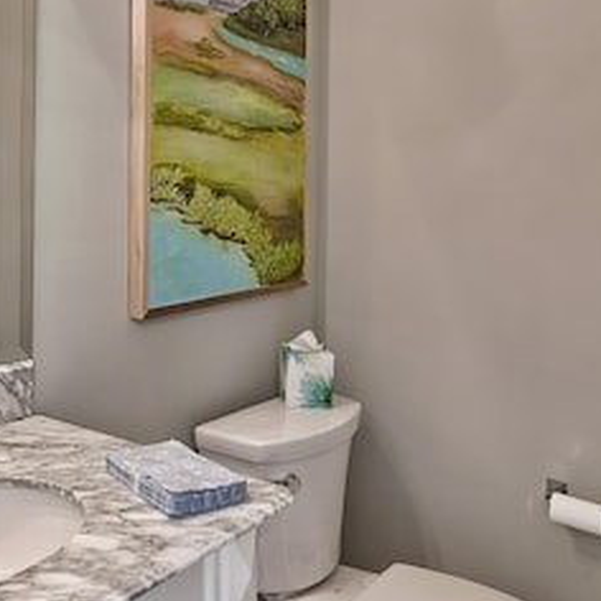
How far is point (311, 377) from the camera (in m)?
1.74
